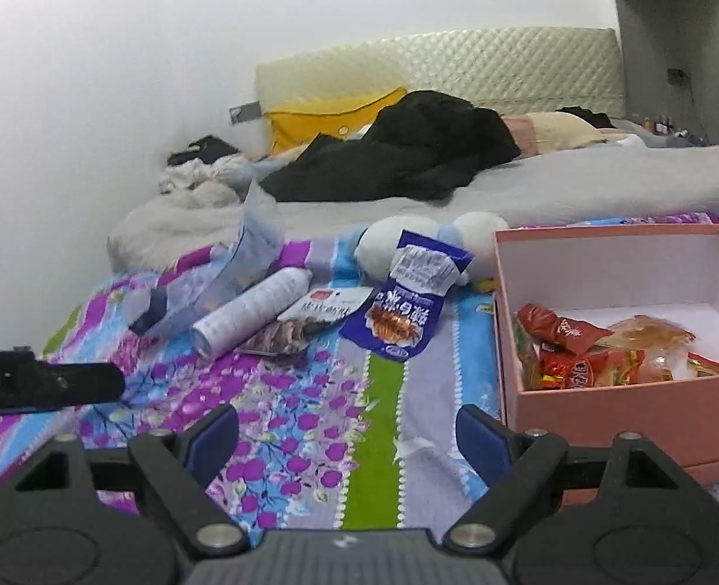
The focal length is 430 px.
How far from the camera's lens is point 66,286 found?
1.24 m

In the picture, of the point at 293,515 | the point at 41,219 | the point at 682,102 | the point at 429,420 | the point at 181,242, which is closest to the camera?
the point at 293,515

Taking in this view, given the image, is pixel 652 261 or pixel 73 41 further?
pixel 73 41

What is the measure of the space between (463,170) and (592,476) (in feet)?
3.20

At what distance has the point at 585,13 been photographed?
63.61 inches

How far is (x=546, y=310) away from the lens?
50.7 cm

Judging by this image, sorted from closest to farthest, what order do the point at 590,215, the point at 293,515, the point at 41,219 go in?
1. the point at 293,515
2. the point at 590,215
3. the point at 41,219

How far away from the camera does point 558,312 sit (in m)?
0.53

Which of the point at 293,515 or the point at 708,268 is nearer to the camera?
the point at 293,515

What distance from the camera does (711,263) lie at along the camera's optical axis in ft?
1.44

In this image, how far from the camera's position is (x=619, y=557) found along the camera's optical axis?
4.4 cm

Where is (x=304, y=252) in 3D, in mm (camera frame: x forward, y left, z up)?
(741, 94, 69)

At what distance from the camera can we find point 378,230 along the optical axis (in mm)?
636

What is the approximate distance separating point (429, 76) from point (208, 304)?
1714 millimetres

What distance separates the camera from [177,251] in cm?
87.2

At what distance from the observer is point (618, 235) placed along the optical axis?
0.47 metres

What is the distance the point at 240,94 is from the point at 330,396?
6.770ft

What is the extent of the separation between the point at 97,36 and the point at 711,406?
206.4 cm

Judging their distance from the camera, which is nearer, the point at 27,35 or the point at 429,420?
the point at 429,420

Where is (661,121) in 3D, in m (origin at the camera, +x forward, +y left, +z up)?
(1.720, -1.579, 0.907)

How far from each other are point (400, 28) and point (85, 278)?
5.851ft

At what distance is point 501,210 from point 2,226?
1.34m

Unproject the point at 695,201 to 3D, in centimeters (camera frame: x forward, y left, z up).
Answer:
(67.4, -69.2, 19.4)
